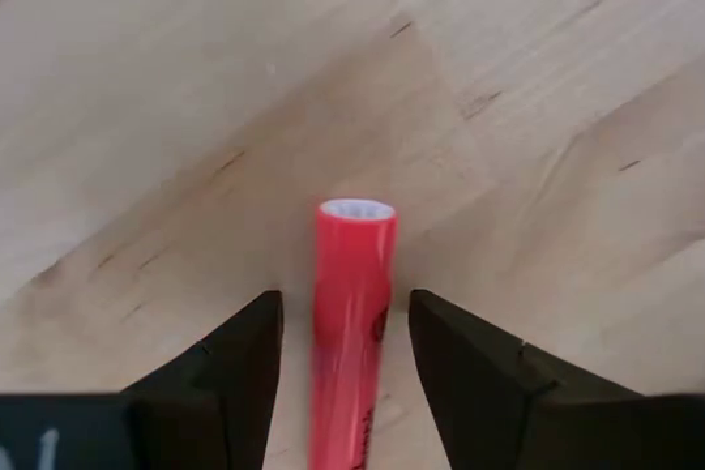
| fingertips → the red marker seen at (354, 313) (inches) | 0.5 |
